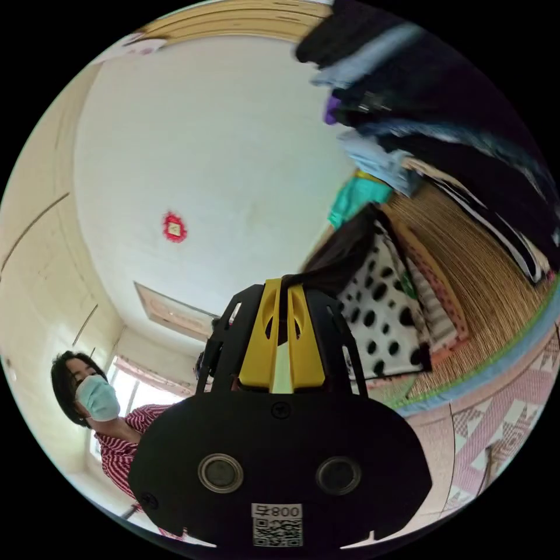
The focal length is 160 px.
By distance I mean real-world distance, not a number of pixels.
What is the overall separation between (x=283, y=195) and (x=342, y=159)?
515 mm

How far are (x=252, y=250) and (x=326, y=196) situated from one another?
775 mm

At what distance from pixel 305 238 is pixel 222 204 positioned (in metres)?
0.749

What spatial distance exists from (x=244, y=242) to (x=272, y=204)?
0.414 m

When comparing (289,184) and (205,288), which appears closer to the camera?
(289,184)

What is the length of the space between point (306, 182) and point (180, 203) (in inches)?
42.18

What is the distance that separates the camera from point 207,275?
166.0cm

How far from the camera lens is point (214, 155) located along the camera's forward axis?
936 mm

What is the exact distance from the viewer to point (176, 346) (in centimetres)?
326.1

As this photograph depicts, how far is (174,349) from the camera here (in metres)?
3.411

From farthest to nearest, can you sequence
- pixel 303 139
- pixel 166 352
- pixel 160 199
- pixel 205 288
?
pixel 166 352 → pixel 205 288 → pixel 160 199 → pixel 303 139

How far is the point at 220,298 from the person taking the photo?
188.4 centimetres

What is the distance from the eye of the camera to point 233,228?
4.338 feet

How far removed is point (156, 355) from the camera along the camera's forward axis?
10.392 ft

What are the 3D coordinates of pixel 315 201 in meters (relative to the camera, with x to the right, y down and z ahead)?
(0.248, -0.638, 1.156)

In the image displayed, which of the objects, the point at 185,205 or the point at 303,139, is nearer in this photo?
the point at 303,139

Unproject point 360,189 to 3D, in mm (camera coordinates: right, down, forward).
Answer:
(505, -621, 906)

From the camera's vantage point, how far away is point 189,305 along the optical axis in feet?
6.862

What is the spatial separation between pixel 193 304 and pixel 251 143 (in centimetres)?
194.0

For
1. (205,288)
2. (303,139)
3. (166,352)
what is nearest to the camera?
(303,139)

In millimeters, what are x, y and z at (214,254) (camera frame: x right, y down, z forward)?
(-663, -293, 1489)

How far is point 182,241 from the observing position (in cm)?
140.4

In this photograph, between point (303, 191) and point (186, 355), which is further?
point (186, 355)
